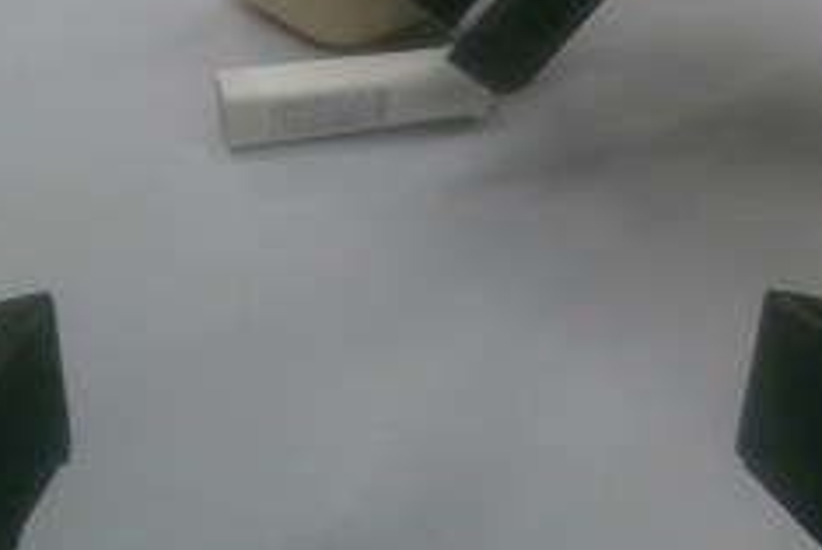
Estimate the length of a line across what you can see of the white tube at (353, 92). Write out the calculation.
Physical span ≈ 2.3 cm
Opposite edges: (349, 58), (358, 131)
Span in pixels = sqrt((358 - 349)^2 + (131 - 58)^2) = 74 px
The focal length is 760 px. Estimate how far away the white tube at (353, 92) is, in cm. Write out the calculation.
Depth = focal length * physical span / span in pixels = 760 * 2.3 / 74 = 23.6 cm
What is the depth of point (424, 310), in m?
0.198
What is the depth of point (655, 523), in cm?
15.8
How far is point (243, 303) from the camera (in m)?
0.197
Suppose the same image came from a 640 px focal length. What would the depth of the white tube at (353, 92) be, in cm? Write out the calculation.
Depth = focal length * physical span / span in pixels = 640 * 2.3 / 74 = 19.9 cm
